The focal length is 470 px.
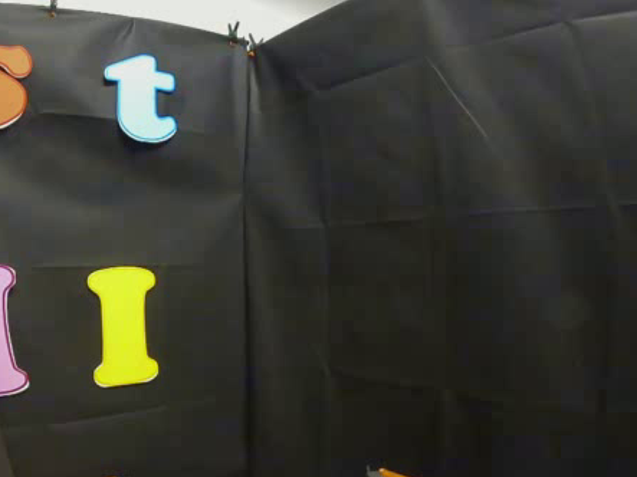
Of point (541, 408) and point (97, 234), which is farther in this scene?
point (97, 234)

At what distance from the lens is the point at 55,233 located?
0.761m

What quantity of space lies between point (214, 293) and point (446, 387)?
1.757 ft

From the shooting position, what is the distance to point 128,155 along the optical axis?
0.874 metres

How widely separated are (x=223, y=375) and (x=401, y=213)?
1.828ft

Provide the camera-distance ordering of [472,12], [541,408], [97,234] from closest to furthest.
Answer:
[541,408] < [472,12] < [97,234]

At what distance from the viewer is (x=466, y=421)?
0.631m

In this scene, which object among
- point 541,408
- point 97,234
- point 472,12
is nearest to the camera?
point 541,408

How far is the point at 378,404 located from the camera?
74.6 centimetres

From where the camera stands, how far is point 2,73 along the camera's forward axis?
0.689m

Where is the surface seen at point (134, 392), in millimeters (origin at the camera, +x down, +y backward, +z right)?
(354, -828, -366)

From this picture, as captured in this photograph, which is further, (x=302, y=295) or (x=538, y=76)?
(x=302, y=295)

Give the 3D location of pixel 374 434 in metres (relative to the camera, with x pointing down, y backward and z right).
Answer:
(0.386, -0.742, 0.110)

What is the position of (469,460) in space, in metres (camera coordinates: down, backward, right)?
(0.379, -0.614, 0.250)

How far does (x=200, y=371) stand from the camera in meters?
0.924

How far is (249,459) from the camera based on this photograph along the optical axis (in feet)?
3.179

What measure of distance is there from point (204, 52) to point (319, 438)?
1.028 meters

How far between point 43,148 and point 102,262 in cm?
28.2

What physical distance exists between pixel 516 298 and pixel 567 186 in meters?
0.191

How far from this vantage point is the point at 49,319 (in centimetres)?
73.6

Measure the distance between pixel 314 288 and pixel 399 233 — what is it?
22.0 cm

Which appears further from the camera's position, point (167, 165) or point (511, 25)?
point (167, 165)

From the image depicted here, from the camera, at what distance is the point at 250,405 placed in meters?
0.974
